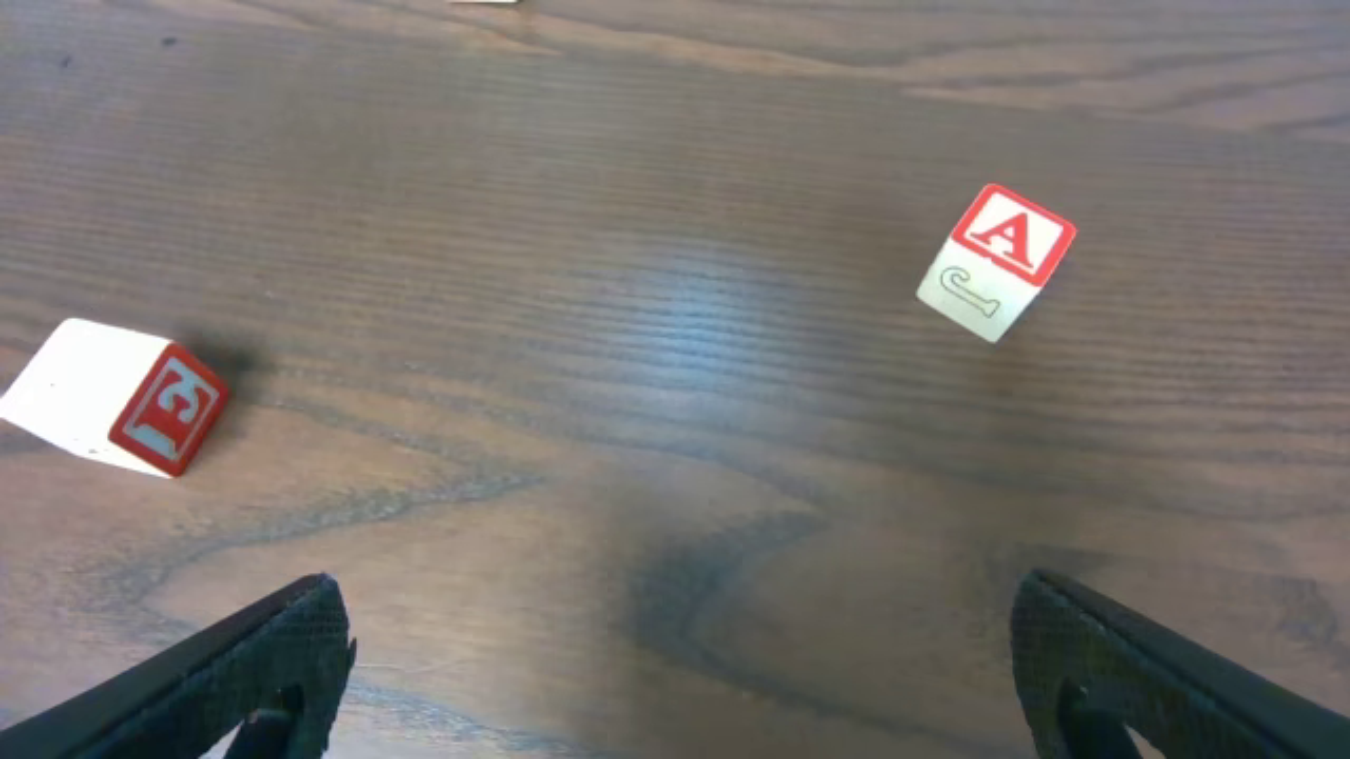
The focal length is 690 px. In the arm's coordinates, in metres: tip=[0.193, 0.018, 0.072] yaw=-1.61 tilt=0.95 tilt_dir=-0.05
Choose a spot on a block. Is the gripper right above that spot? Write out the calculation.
Block: pixel (998, 258)
Spot straight below the gripper: (662, 689)
Gap right in the picture ≈ 0.095 m
Gap up in the picture ≈ 0.111 m
Picture right, in the arm's axes = (cos(yaw), sin(yaw)) = (cos(-1.61), sin(-1.61)) = (-0.039, -0.999)
Picture up, in the arm's axes = (-sin(yaw), cos(yaw)) = (0.999, -0.039)
Move = gap right × picture right + gap up × picture up = 0.095 × (-0.039, -0.999) + 0.111 × (0.999, -0.039) = (0.107, -0.099) m
New position = tip + move = (0.193, 0.018) + (0.107, -0.099) = (0.300, -0.081) m
Distance to move = √(0.107² + (-0.099)²) = 0.146 m
Lined up (within 0.02 m)? 0.146 ≥ 0.02, so no
